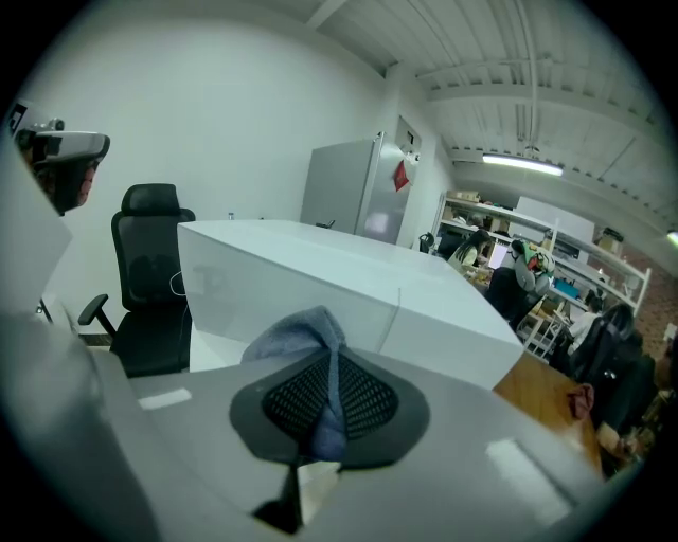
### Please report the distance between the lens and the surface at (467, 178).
2.41 meters.

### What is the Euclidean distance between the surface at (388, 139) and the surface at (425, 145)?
1.36 meters.

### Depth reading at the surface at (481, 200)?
2.12 meters.

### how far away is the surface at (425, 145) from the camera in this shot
1.46 meters.

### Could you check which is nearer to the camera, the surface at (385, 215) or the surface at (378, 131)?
The surface at (385, 215).

